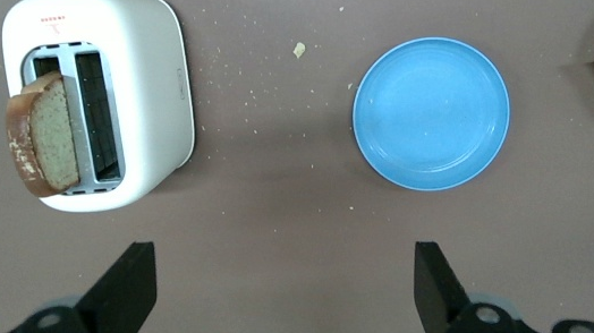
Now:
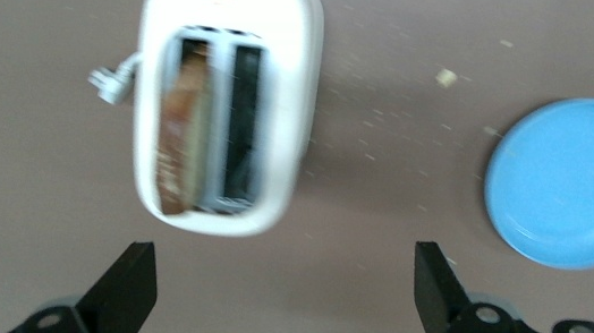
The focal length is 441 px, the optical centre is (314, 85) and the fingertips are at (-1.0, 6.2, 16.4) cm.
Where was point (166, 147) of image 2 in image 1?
[17, 138]
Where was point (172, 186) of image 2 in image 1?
[32, 168]
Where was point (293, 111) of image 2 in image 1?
[135, 96]
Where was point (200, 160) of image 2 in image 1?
[63, 148]
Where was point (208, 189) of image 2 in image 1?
[84, 174]
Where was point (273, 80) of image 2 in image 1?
[109, 74]
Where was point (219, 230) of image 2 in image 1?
[99, 206]
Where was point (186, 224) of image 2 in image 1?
[69, 206]
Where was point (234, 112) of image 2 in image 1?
[90, 107]
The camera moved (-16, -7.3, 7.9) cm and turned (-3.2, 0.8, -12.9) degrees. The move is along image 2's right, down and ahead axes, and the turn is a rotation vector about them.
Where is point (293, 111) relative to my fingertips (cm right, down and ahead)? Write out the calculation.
Same point in image 1: (135, 96)
Lens distortion: small
With the camera's turn undone = (135, 96) rotated by (3.2, -0.8, 12.9) degrees = (132, 30)
Disparity in x = 132 − 293 = -161 px
Pixels from centre = 132 − 314 = -182 px
Depth = (focal length × move right − pixels from centre × move ahead) / disparity = (441 × (-16) − (-182) × 7.9) / (-161) = (-7056 − (-1437.8)) / (-161) = -5618.2 / (-161) = 34.9 cm
Right of the camera = (x − centre x) × depth / focal length = (293 − 314) × 34.9 / 441 = -1.7 cm
Down from the camera = (y − centre y) × depth / focal length = (111 − 85) × 34.9 / 441 = 2.1 cm
From the fingertips = (right, down, depth) − fingertips = (-1.7, 2.1, 34.9) − (-1.0, 6.2, 16.4) = (-0.7, -4.1, 18.5) cm
Is that point where the fingertips would close? no
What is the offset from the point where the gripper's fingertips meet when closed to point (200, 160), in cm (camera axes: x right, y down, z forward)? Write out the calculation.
Same point in image 1: (63, 148)
Lens distortion: small
With the camera's turn undone = (63, 148) rotated by (3.2, -0.8, 12.9) degrees = (51, 65)
Disparity in x = 51 − 200 = -149 px
Pixels from centre = 51 − 314 = -263 px
Depth = (focal length × move right − pixels from centre × move ahead) / disparity = (441 × (-16) − (-263) × 7.9) / (-149) = (-7056 − (-2077.7)) / (-149) = -4978.3 / (-149) = 33.4 cm
Right of the camera = (x − centre x) × depth / focal length = (200 − 314) × 33.4 / 441 = -8.6 cm
Down from the camera = (y − centre y) × depth / focal length = (160 − 85) × 33.4 / 441 = 5.7 cm
From the fingertips = (right, down, depth) − fingertips = (-8.6, 5.7, 33.4) − (-1.0, 6.2, 16.4) = (-7.6, -0.5, 17.0) cm
Is that point where the fingertips would close? no
